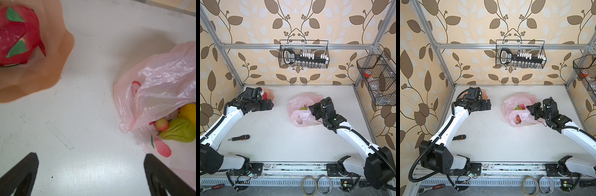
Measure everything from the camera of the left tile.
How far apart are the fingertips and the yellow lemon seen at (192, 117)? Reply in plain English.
From the fingertips, the distance to the yellow lemon seen at (192, 117) comes to 396 mm.
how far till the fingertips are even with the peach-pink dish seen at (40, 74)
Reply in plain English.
Measured along the approach axis, the fingertips are short of the peach-pink dish seen at (40, 74) by 191 mm.
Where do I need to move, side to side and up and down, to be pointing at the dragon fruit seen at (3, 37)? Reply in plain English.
You point straight at the dragon fruit seen at (3, 37) after moving 144 mm to the left and 91 mm up.
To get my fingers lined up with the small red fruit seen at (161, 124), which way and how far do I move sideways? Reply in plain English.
The arm's lateral step to align the jaws with the small red fruit seen at (161, 124) is 212 mm to the right.
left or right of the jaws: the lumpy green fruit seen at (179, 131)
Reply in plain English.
To center on the lumpy green fruit seen at (179, 131), the arm must translate right.
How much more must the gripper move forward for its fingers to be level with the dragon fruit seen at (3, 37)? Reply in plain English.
The gripper's remaining advance to be level with the dragon fruit seen at (3, 37) is 144 mm.
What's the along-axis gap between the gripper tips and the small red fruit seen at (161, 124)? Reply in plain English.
To be level with the small red fruit seen at (161, 124), the gripper must still advance 192 mm.
